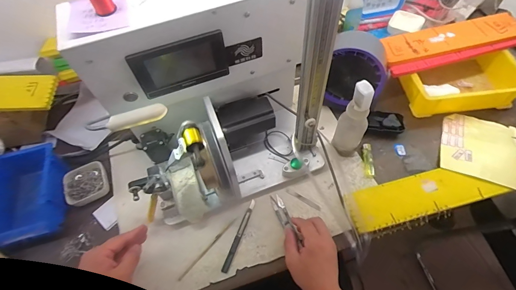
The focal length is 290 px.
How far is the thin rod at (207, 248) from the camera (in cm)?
55.3
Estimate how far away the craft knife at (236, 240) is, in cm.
56.2
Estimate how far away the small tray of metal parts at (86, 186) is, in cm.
60.8
